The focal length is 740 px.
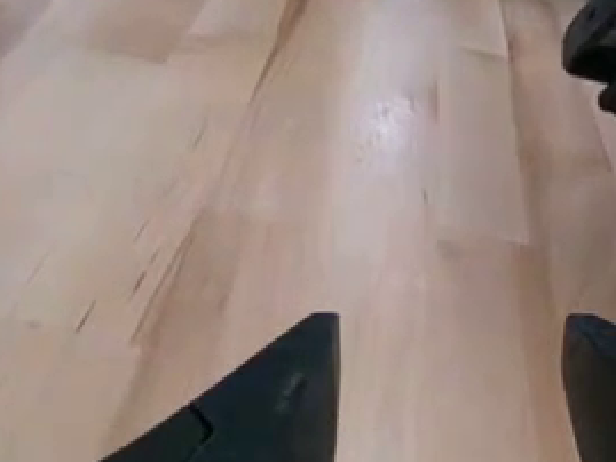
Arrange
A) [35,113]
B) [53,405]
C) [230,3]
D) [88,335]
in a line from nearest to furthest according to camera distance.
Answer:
[53,405] → [88,335] → [35,113] → [230,3]

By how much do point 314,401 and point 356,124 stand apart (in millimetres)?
280

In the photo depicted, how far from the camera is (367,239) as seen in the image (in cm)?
29.0

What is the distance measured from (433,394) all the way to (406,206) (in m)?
0.099

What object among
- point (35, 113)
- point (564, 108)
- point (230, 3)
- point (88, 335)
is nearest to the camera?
point (88, 335)

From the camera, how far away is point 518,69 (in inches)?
17.20

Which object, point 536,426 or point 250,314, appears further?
point 250,314

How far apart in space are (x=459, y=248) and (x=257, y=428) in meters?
0.232

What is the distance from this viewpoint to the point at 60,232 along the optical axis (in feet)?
0.877

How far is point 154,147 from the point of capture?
1.034 feet

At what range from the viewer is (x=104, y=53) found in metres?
0.371

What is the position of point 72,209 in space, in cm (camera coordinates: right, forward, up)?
(-8.4, 27.8, 0.8)

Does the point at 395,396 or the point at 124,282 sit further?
the point at 124,282

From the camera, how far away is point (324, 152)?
0.333 m

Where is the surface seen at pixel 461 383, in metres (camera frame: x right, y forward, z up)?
(0.051, 0.239, -0.050)

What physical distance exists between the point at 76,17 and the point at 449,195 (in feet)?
0.715

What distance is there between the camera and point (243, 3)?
1.463 feet

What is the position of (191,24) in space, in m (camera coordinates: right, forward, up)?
(-0.062, 0.412, 0.113)

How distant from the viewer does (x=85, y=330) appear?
9.24 inches

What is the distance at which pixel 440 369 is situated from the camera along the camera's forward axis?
24.3 cm

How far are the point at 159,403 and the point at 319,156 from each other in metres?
0.148

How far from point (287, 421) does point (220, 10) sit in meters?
0.388

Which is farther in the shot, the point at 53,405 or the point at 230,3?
the point at 230,3
